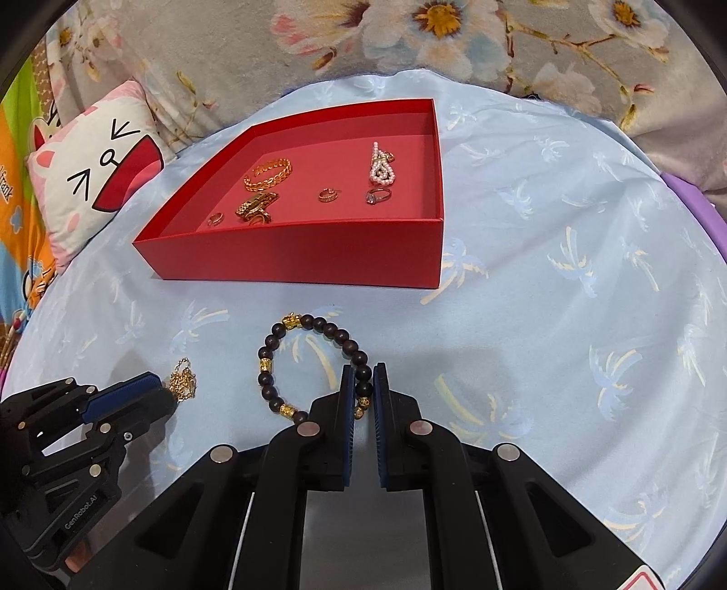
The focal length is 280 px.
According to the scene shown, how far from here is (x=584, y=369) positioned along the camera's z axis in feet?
0.37

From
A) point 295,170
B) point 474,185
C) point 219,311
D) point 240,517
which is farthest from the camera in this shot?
point 295,170

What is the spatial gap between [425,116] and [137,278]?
365 millimetres

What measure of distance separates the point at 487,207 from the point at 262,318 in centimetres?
18.3

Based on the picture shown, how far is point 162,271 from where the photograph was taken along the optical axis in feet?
0.65

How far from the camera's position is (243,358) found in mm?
149

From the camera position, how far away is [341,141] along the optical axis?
0.31 m

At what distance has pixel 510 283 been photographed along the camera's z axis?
14.9 centimetres

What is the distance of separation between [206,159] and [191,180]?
20.5 cm

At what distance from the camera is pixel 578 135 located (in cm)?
22.3

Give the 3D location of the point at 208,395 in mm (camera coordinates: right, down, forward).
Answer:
(-89, 51, 136)

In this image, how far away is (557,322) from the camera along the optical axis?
13.0 cm

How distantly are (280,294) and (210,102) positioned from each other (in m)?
0.52

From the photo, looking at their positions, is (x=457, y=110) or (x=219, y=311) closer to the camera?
(x=219, y=311)

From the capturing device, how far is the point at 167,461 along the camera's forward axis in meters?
0.11

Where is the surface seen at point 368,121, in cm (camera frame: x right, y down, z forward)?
(0.4, -22.0, 28.5)

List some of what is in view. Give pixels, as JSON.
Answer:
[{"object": "dark bead bracelet", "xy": [314, 368]}]

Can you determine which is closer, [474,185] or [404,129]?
[474,185]
